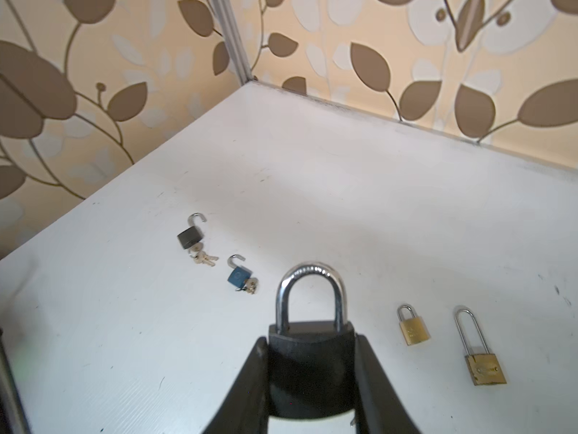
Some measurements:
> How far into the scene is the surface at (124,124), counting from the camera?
Estimated at 62.8 centimetres.
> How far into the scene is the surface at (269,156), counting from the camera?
Estimated at 52.8 centimetres.
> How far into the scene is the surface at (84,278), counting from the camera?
Estimated at 44.3 centimetres.
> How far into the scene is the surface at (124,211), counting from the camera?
Estimated at 52.2 centimetres.
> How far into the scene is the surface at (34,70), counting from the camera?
Estimated at 49.3 centimetres.
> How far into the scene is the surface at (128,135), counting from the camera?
Estimated at 64.4 centimetres.
